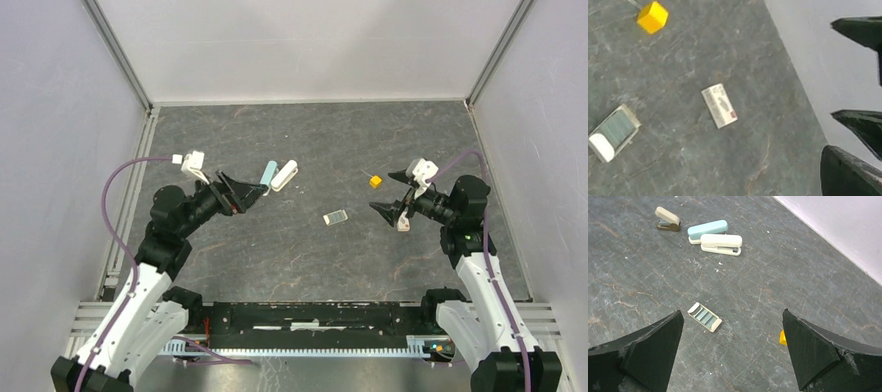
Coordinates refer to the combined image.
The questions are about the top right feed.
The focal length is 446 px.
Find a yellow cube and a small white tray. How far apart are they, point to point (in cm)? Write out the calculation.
Yellow cube: pixel (653, 17), depth ≈ 53.4 cm
Small white tray: pixel (613, 133), depth ≈ 43.7 cm
Offset in the image plane ≈ 13.6 cm
Depth offset = 53.4 - 43.7 = 9.7 cm
Distance = √(offset in the image plane² + depth offset²) = √(13.6² + 9.7²) = 16.7 cm
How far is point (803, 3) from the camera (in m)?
0.843
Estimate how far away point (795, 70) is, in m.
0.841
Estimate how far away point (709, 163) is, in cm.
55.2
